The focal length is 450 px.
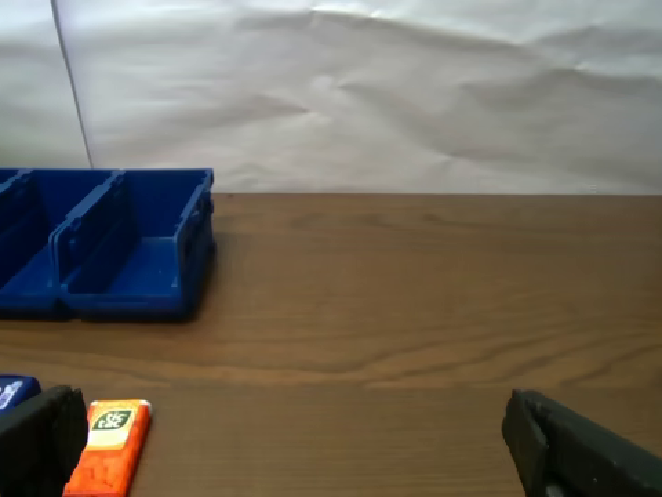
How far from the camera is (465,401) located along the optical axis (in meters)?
0.334

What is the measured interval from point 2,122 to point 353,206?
48.3cm

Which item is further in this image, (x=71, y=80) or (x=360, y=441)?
(x=71, y=80)

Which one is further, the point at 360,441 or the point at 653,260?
the point at 653,260

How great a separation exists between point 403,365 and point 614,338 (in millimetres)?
197

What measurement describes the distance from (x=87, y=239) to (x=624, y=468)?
1.403 ft

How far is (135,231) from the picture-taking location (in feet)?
1.670

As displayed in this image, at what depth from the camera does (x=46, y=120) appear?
0.569 m

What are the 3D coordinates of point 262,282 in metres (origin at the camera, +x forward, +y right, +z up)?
(0.453, -0.070, -0.034)

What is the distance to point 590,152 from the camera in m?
0.698

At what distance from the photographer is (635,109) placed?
0.672m

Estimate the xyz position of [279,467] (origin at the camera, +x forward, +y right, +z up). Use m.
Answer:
(0.275, -0.032, -0.135)

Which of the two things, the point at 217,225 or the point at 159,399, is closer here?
the point at 159,399

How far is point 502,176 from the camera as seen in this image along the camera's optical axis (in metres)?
0.704

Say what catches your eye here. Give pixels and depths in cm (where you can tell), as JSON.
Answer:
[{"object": "orange box", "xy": [109, 431], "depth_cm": 26.5}, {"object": "tray", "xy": [42, 242]}]

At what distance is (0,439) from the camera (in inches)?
2.65

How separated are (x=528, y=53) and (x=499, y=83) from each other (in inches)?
1.95

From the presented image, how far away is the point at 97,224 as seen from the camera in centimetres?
41.8
